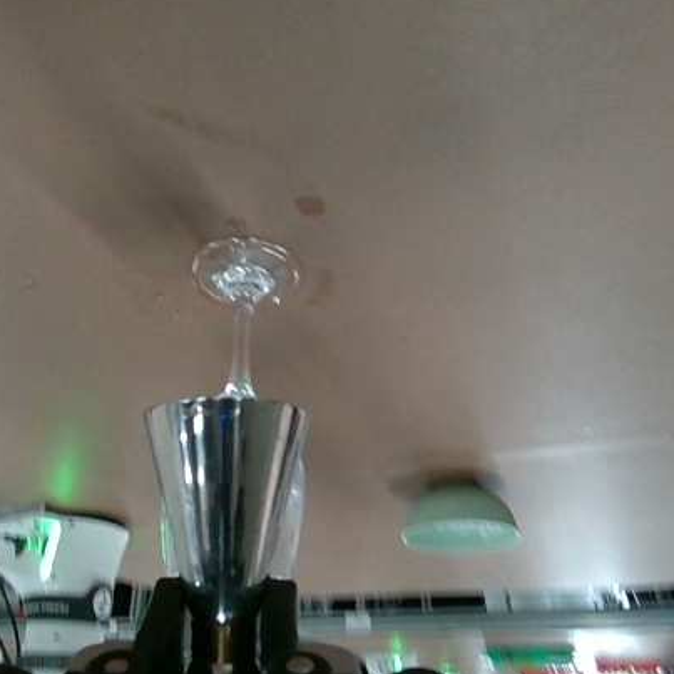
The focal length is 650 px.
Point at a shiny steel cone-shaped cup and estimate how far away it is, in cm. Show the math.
Position in the image: (228, 452)
Edge pixels: (226, 398), (226, 621)
Size in pixels = 621 − 398 = 223 px
Physical size ≈ 4.8 cm
Distance = focal length × physical size ÷ size in pixels = 650 × 4.8 ÷ 223 = 14.0 cm
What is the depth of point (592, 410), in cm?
57.6
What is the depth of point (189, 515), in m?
0.145
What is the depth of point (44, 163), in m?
0.336
